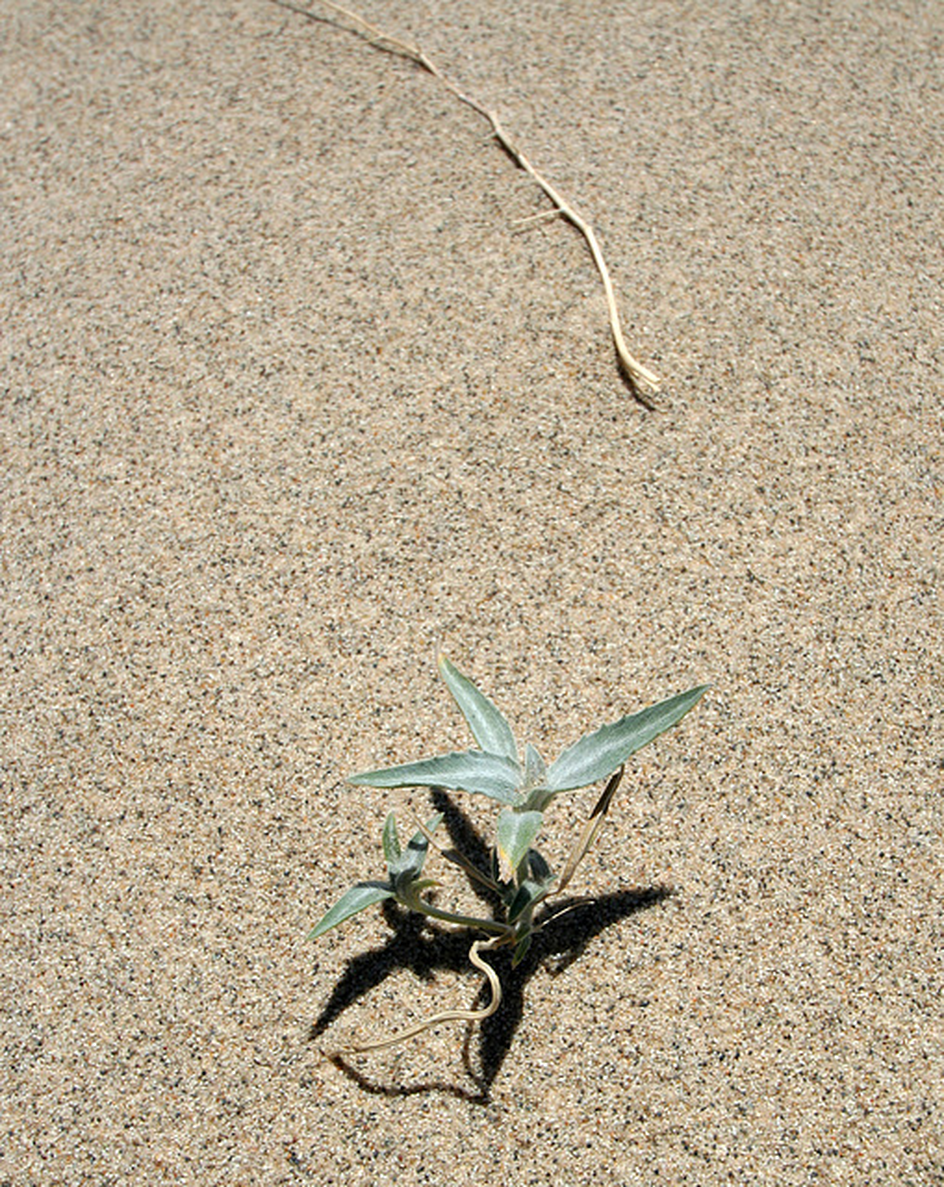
- bigger one? the green leaf at column 453, row 774 vs the small leaf sprout at column 510, row 828
Reply in plain English.
- my pick is the small leaf sprout
- How wide should I open the fingers to get around the green leaf at column 453, row 774? Report lengths in centimeters. Reply in plain English.
- Something like 1 centimeter.
